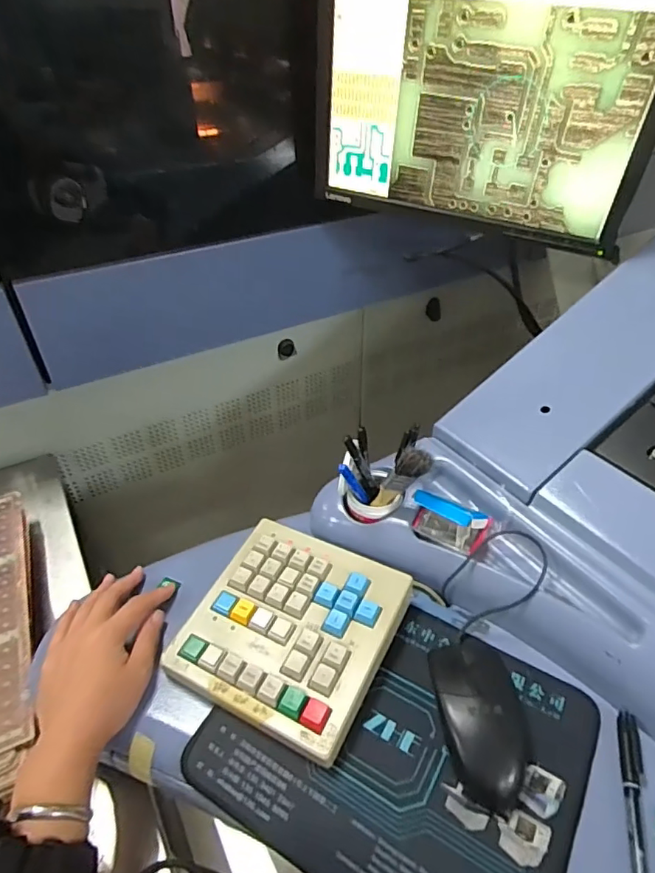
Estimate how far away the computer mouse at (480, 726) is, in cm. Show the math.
Edge pixels: (460, 638), (509, 812)
Physical size ≈ 13.4 cm
Apparent size = √((509 - 460)² + (812 - 638)²) = 181 px
Focal length ≈ 530 px
Distance from the camera = focal length × physical size / apparent size = 530 × 13.4 / 181 = 39.2 cm
